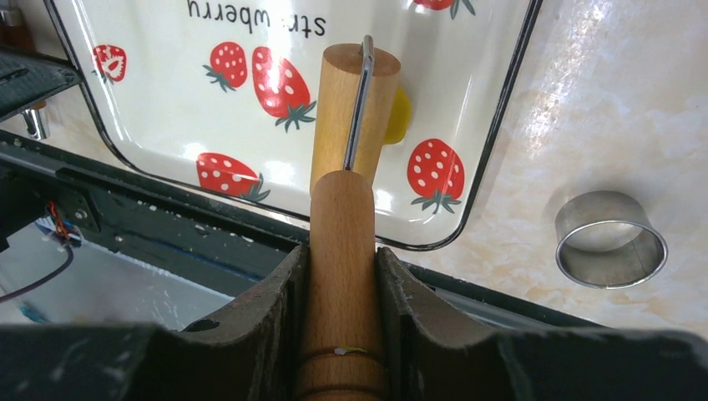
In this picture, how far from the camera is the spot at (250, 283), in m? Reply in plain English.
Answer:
Seen from the camera, the spot at (250, 283) lies at a depth of 0.438 m.
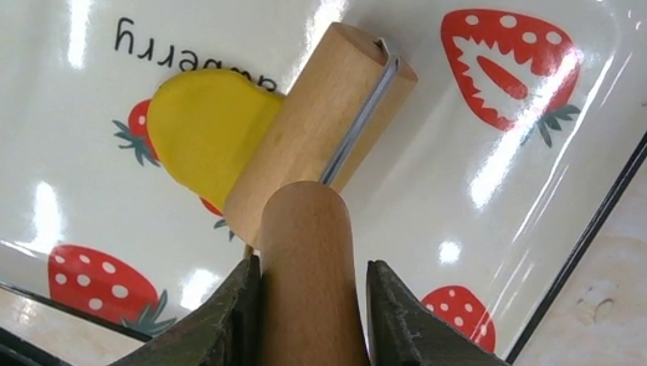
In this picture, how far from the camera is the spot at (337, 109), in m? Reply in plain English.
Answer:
Seen from the camera, the spot at (337, 109) lies at a depth of 0.191 m.
